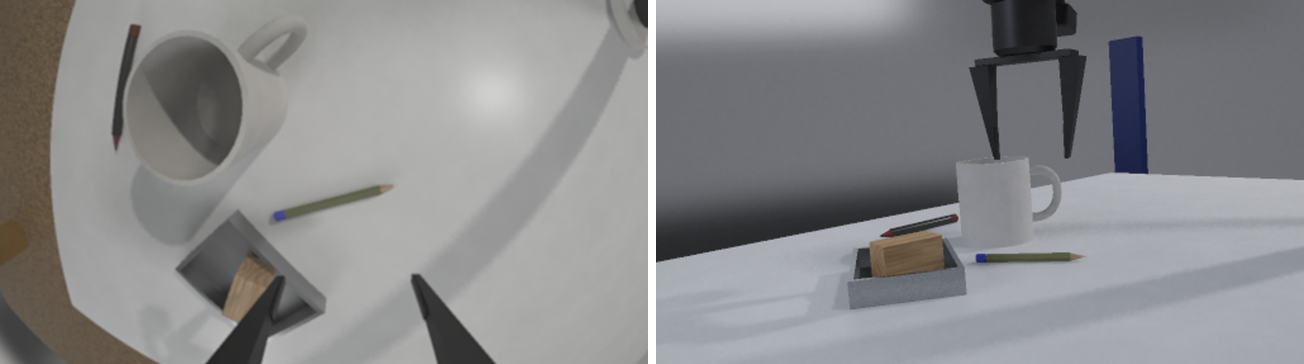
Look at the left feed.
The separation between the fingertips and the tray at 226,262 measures 158 millimetres.
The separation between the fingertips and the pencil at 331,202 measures 90 millimetres.
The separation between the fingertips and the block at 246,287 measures 115 millimetres.
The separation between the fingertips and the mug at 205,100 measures 171 millimetres.
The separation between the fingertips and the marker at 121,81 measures 248 millimetres.
